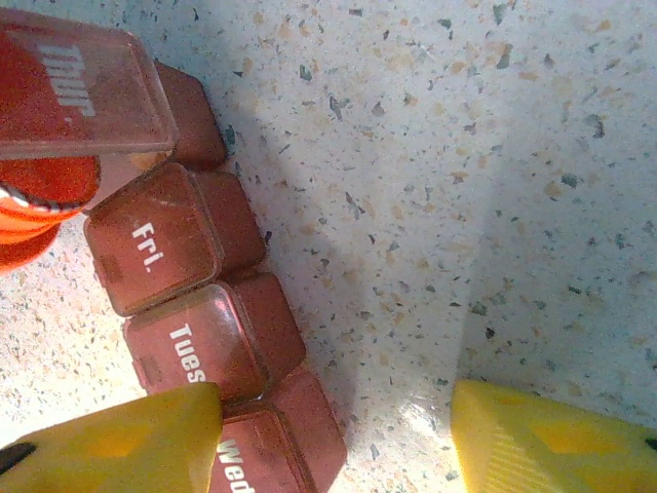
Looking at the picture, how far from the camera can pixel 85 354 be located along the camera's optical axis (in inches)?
5.87

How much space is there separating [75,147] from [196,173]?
2.5 centimetres

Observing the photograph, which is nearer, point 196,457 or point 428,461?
point 196,457

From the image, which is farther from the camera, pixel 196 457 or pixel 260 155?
pixel 260 155

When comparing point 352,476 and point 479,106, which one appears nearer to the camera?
point 479,106

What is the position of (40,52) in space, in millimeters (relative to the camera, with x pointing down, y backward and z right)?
(-39, -78, -57)

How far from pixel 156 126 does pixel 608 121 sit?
0.092 m

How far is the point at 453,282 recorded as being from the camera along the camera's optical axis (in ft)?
0.295

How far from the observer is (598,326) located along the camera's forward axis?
3.11 inches

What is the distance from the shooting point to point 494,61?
81 millimetres

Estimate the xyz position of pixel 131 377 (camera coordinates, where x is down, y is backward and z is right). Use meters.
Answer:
(0.044, -0.140, -0.069)

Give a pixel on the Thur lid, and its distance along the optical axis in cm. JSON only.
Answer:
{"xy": [77, 86], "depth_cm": 8.1}

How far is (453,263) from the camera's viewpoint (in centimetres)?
8.9

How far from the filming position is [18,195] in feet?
0.237

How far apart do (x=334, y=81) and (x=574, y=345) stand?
0.078 metres

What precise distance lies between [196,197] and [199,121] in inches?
0.96

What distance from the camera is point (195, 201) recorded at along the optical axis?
9.1 cm

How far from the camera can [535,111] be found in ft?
0.258

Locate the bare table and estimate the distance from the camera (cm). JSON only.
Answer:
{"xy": [462, 205], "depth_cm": 8.7}
